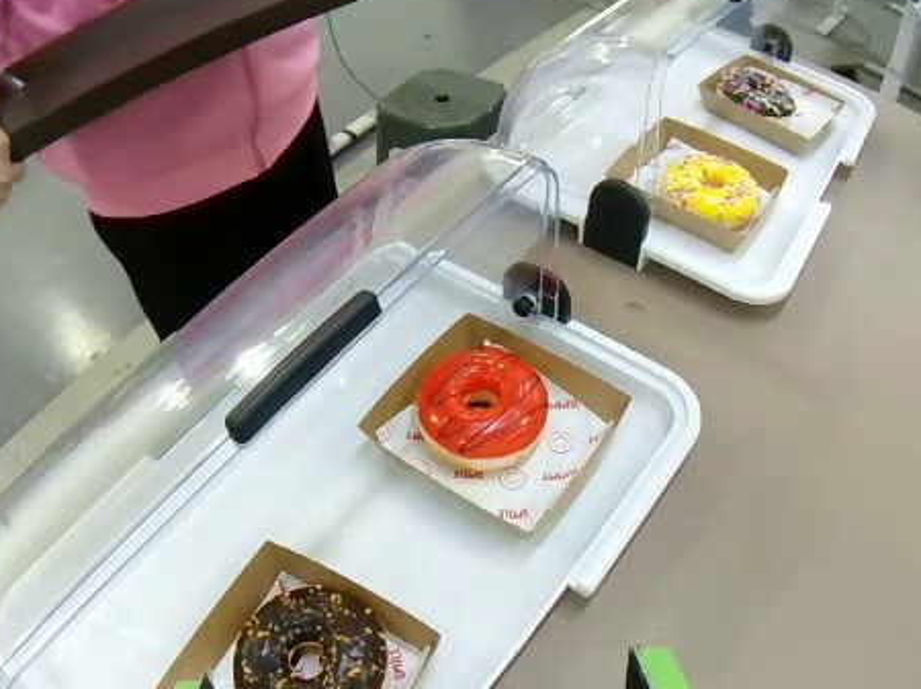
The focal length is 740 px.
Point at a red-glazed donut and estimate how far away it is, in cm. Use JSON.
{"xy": [479, 401], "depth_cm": 51.2}
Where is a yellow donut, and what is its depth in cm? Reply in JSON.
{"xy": [707, 187], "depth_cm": 60.4}
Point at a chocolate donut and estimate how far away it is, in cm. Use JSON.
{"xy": [320, 618], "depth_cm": 42.3}
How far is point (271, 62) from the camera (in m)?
0.65
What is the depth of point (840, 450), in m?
0.49
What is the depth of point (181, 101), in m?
0.61
